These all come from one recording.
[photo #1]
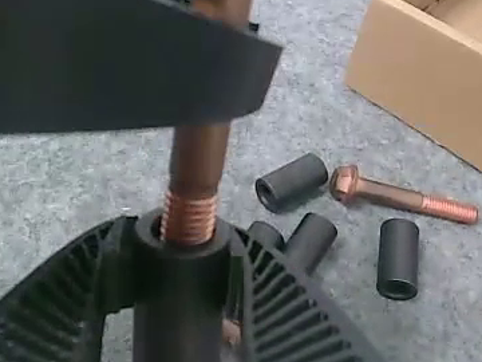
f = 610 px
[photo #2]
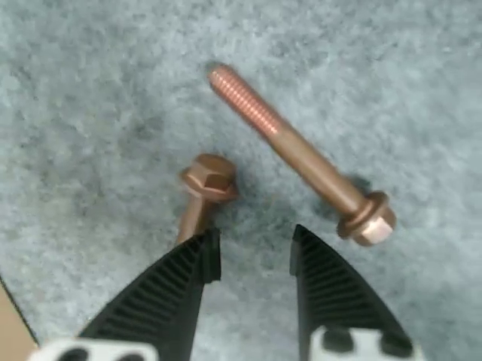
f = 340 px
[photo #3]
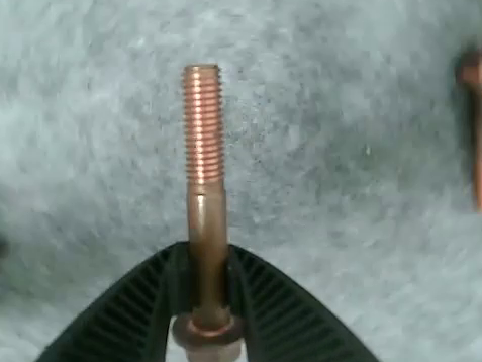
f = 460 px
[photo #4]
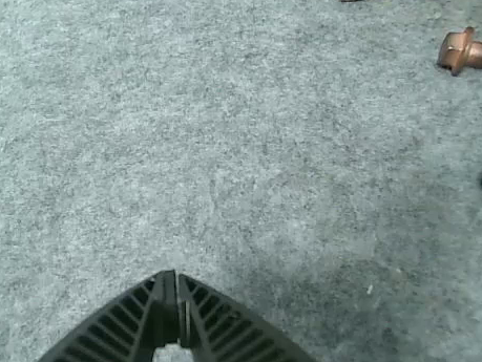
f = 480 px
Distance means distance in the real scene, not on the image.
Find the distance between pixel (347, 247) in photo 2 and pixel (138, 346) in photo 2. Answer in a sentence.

The straight-line distance between pixel (347, 247) in photo 2 and pixel (138, 346) in photo 2 is 11.3 cm.

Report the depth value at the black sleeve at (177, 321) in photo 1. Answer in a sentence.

The black sleeve at (177, 321) in photo 1 sits 12.6 cm from the camera.

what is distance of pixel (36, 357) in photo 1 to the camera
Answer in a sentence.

The distance between the lens and pixel (36, 357) in photo 1 is 8.9 cm.

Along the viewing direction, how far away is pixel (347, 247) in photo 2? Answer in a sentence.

Pixel (347, 247) in photo 2 sits 16.0 cm from the camera.

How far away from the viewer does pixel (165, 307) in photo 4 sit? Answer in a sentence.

From the lens, pixel (165, 307) in photo 4 is about 12.2 cm away.

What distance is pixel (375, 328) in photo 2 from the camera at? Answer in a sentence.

The camera sees pixel (375, 328) in photo 2 at a depth of 7.3 cm.

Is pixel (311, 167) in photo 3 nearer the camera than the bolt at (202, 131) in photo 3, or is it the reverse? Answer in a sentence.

Weighing pixel (311, 167) in photo 3 against the bolt at (202, 131) in photo 3 for camera distance, the nearer is the bolt at (202, 131) in photo 3.

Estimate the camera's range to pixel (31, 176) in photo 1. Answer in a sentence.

The distance between the lens and pixel (31, 176) in photo 1 is 29.3 cm.

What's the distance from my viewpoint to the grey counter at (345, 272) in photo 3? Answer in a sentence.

Seen from the camera, the grey counter at (345, 272) in photo 3 lies at a depth of 20.6 cm.

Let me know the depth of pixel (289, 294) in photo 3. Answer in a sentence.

Along the camera's viewing axis, pixel (289, 294) in photo 3 is 10.5 cm out.

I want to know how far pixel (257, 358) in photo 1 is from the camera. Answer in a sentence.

In camera coordinates, pixel (257, 358) in photo 1 has a depth of 9.4 cm.

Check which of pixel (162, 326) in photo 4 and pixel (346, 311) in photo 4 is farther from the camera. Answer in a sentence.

Seen from the camera, of pixel (162, 326) in photo 4 and pixel (346, 311) in photo 4 the further one is pixel (346, 311) in photo 4.

